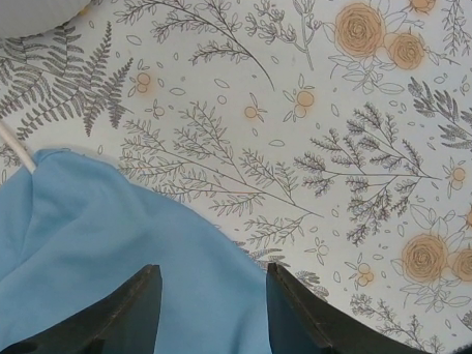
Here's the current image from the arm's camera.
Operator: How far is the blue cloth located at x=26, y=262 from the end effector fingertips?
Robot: 6.5 inches.
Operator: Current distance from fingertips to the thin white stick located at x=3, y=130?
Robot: 7.7 inches.
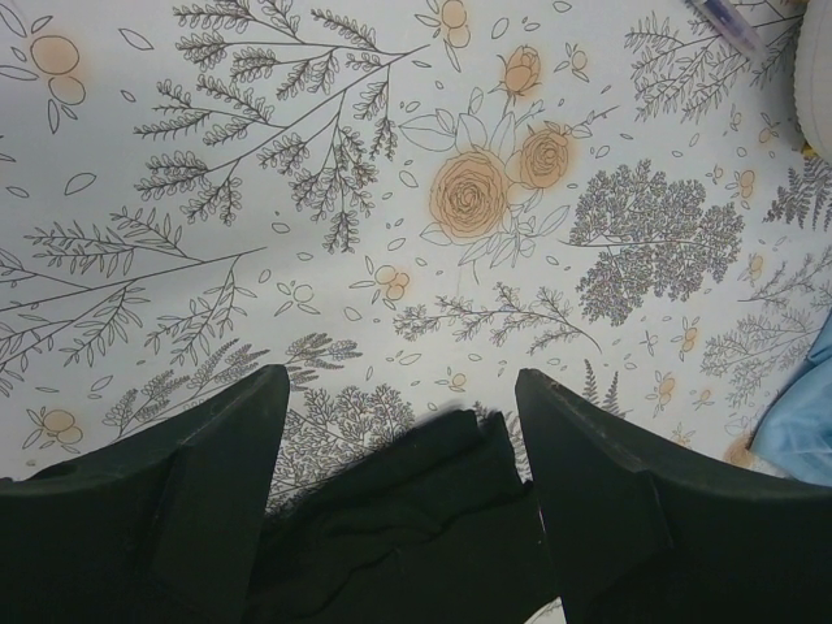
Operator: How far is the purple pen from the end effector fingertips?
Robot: 9.3 inches.
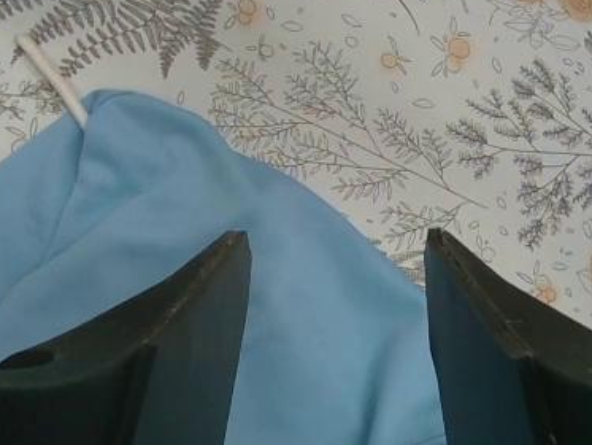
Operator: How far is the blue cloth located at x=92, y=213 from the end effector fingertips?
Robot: 6.4 inches.
